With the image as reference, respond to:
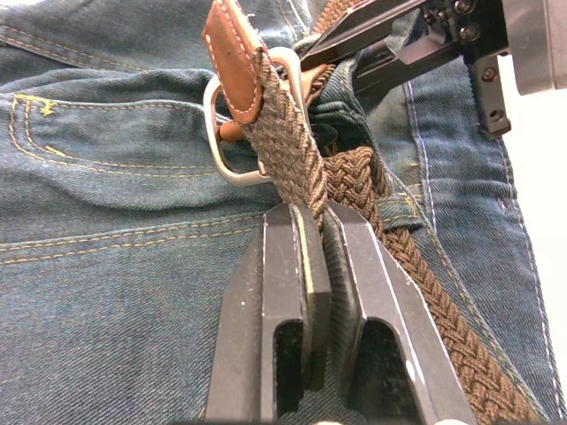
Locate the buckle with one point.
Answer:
(232,142)

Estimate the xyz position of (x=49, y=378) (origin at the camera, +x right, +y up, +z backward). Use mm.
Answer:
(-66, -47, -97)

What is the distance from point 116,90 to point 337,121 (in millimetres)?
106

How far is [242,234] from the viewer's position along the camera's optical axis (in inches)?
5.14

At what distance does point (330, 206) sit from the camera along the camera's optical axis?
8.7 cm

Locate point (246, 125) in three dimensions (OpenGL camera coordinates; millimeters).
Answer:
(-11, 26, -104)

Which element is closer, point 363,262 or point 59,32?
point 363,262

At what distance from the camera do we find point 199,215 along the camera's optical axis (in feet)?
0.44

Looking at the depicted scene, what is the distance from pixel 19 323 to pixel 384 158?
158 mm

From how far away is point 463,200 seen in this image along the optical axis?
15.3cm

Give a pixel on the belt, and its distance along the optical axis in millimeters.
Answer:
(293, 169), 93 millimeters

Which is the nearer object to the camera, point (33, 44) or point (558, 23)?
point (558, 23)

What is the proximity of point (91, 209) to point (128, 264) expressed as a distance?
29 millimetres

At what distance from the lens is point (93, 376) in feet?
0.32

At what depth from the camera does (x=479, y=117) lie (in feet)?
0.54

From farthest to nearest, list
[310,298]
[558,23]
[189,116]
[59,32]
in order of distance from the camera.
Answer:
[59,32]
[189,116]
[558,23]
[310,298]

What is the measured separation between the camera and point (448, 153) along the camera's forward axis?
0.558 feet

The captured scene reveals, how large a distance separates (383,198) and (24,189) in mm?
134

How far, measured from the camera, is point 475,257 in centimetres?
13.6
